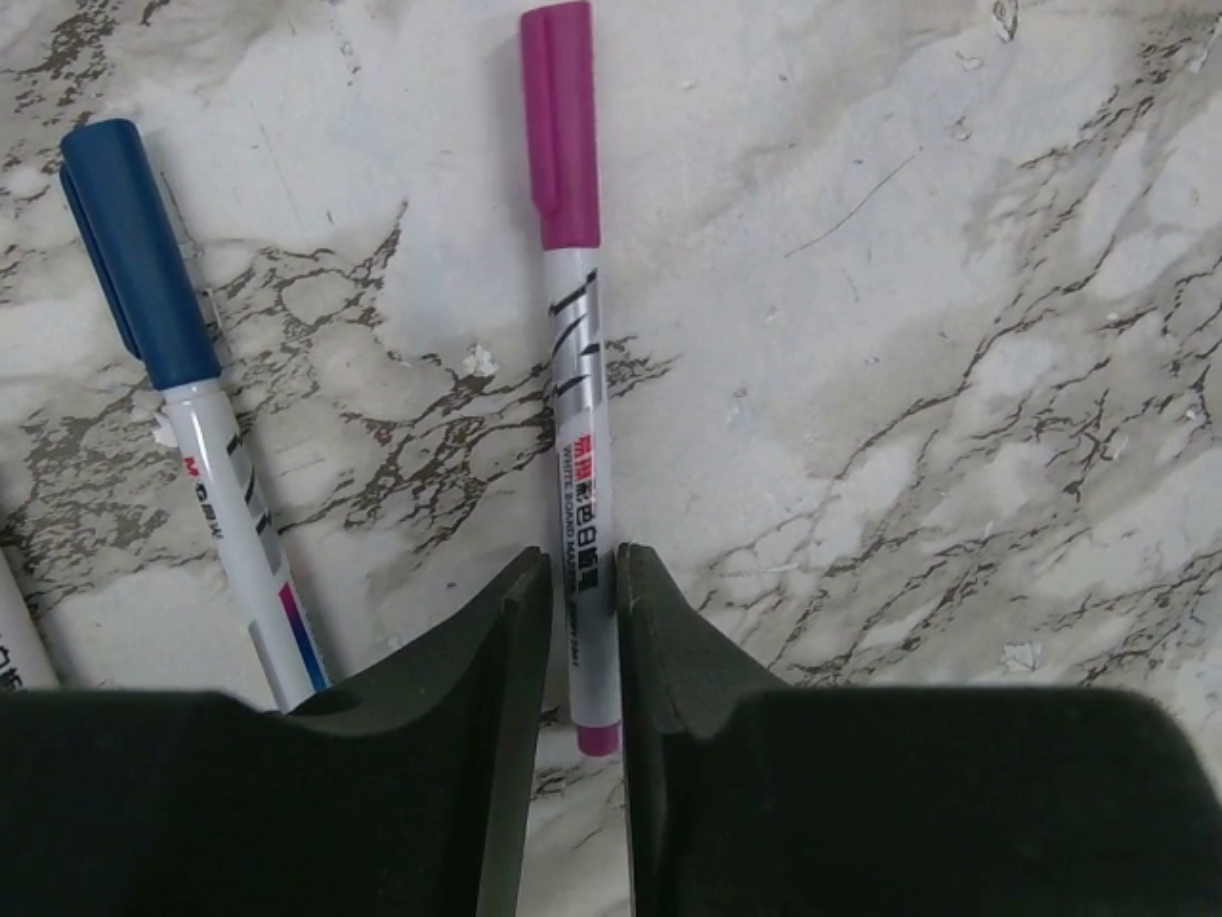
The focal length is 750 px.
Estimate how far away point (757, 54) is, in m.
0.145
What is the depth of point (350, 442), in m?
0.140
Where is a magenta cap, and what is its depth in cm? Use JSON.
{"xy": [558, 33], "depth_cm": 12.6}
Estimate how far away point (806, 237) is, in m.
0.153
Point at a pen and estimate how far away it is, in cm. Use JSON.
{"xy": [117, 205], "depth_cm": 11.7}
